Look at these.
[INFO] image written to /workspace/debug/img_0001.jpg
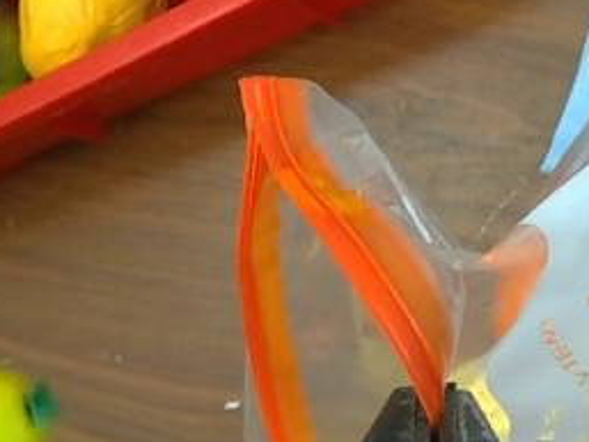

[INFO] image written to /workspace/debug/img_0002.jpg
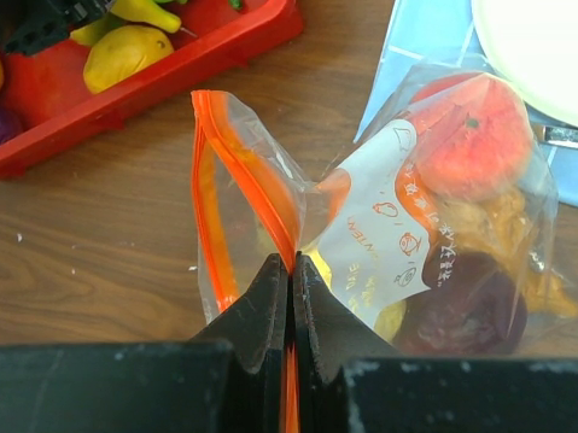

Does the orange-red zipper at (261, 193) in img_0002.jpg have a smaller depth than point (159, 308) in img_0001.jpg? yes
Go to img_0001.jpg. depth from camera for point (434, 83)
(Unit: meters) 0.412 m
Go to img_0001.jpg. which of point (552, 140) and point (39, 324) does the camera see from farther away point (39, 324)
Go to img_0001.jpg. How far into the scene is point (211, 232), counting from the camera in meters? 0.467 m
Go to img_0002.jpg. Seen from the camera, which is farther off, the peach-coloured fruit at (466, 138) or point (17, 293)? point (17, 293)
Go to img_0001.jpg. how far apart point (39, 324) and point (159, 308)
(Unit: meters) 0.081 m
